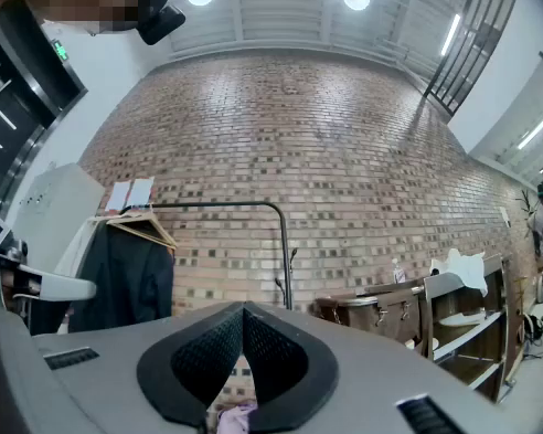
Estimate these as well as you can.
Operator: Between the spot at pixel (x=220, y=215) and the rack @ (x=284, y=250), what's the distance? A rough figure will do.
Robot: 21 inches.
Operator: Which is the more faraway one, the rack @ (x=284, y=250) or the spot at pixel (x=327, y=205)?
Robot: The spot at pixel (x=327, y=205).
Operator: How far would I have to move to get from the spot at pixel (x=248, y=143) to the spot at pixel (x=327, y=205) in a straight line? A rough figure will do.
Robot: 33 inches.
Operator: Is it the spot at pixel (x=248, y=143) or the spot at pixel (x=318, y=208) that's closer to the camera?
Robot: The spot at pixel (x=318, y=208).
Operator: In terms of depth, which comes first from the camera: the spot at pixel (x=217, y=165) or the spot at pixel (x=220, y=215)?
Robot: The spot at pixel (x=220, y=215).
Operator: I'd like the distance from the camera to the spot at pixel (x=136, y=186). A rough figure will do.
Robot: 45 inches.
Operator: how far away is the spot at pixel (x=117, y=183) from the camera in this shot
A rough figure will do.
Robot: 45 inches.
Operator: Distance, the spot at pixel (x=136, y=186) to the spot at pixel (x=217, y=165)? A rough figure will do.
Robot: 29 inches.
